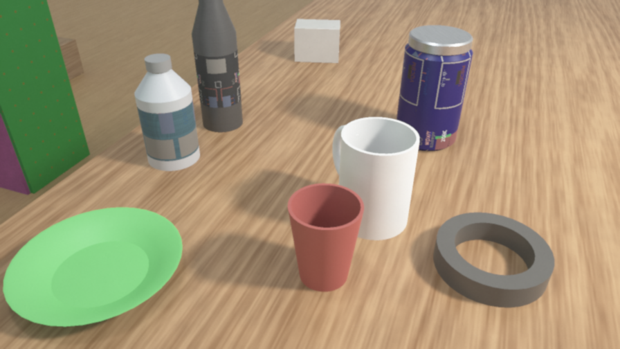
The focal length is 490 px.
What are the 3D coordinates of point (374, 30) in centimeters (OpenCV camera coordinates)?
(14.7, -32.8, 112.4)

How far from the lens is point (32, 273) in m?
0.47

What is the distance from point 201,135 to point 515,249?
443mm

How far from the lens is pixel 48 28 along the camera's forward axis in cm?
181.7

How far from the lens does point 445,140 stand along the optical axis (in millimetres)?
674

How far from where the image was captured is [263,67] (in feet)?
3.06

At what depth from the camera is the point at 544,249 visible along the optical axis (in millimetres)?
486

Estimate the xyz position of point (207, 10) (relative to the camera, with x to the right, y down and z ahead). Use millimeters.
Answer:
(-132, -211, 638)

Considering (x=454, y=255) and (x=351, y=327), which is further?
(x=454, y=255)

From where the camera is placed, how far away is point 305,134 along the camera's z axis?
721 mm

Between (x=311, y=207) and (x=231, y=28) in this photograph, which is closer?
(x=311, y=207)

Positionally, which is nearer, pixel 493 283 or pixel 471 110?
pixel 493 283

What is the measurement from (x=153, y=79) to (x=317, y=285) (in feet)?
1.03

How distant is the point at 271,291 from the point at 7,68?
1648 millimetres

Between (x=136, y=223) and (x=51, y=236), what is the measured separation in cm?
8.3

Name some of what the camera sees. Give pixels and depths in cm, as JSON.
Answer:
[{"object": "box", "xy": [317, 41], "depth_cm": 93.2}, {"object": "cup", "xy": [324, 244], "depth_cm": 42.6}, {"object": "mug", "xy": [378, 171], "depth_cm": 48.2}]

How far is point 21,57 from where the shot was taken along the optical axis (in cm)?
173.3

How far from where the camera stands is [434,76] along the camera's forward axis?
61.8 cm
